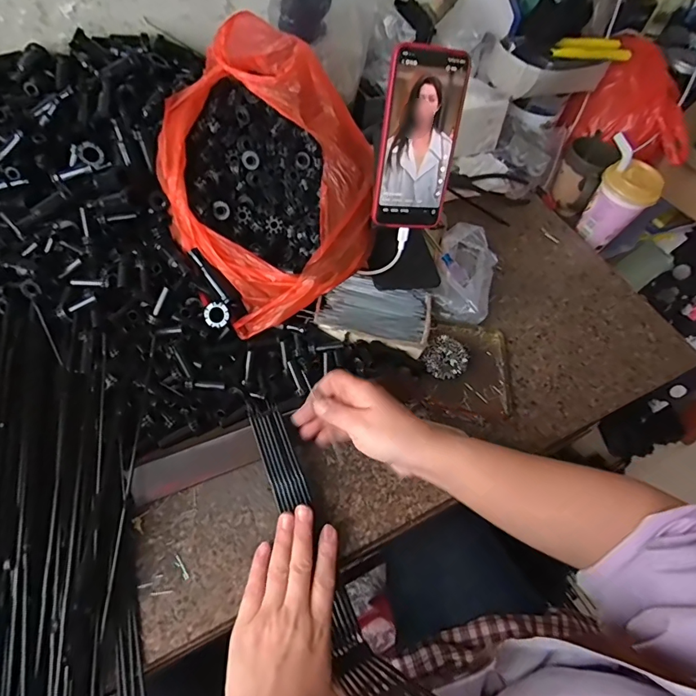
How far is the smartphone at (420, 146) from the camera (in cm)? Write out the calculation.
Opposite edges: (434, 45), (405, 227)
Real size parallel to the image plane: about 18.4 cm
Size in the image = sqrt((434 - 405)^2 + (227 - 45)^2) = 184 px
Focal length: about 440 px
Depth = focal length * real size / size in the image = 440 * 18.4 / 184 = 44.0 cm
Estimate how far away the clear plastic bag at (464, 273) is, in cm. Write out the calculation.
Opposite edges: (473, 224), (455, 323)
Real size parallel to the image plane: about 12.6 cm
Size in the image = sqrt((473 - 455)^2 + (323 - 224)^2) = 101 px
Depth = focal length * real size / size in the image = 440 * 12.6 / 101 = 54.9 cm
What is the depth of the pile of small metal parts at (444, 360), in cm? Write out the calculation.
Opposite edges: (426, 347), (465, 371)
Real size parallel to the image plane: about 5.3 cm
Size in the image = sqrt((465 - 426)^2 + (371 - 347)^2) = 46 px
Depth = focal length * real size / size in the image = 440 * 5.3 / 46 = 50.7 cm
